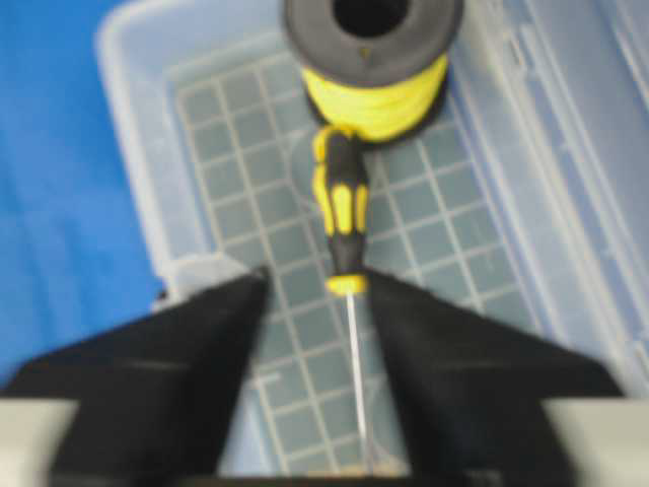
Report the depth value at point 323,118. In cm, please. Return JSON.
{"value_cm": 36.2}
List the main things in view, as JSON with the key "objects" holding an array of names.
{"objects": ["screwdriver", "spool of yellow line", "clear plastic case", "black gripper fingers", "blue surface"]}
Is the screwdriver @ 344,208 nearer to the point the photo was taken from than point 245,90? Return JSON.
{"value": true}
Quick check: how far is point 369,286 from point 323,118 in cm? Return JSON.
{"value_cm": 23.8}
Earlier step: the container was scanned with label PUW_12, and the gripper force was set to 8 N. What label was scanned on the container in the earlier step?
PUW_12
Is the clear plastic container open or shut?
Open
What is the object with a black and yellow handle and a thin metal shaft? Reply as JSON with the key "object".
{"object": "screwdriver"}
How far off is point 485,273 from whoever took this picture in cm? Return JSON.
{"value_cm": 35.3}
